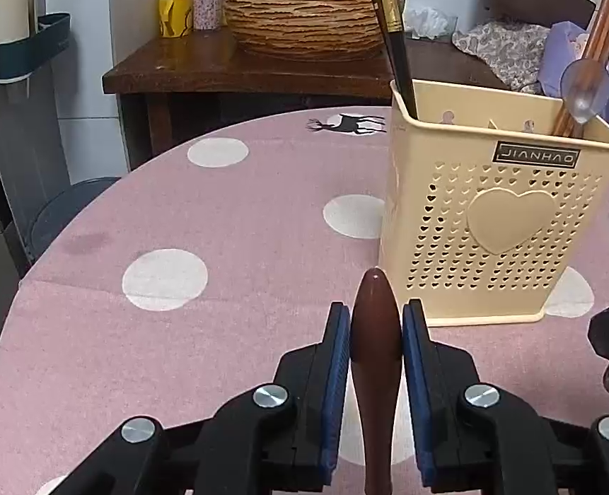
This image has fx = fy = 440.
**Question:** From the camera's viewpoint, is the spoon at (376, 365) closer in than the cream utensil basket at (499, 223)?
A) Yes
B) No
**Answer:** A)

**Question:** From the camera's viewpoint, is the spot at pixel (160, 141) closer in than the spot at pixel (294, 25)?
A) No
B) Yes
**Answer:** A)

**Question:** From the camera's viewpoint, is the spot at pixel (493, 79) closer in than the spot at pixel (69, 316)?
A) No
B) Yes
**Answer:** A)

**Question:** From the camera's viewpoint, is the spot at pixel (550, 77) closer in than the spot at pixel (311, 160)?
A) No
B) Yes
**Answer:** A)

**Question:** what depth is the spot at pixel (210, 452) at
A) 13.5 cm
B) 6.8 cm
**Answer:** B)

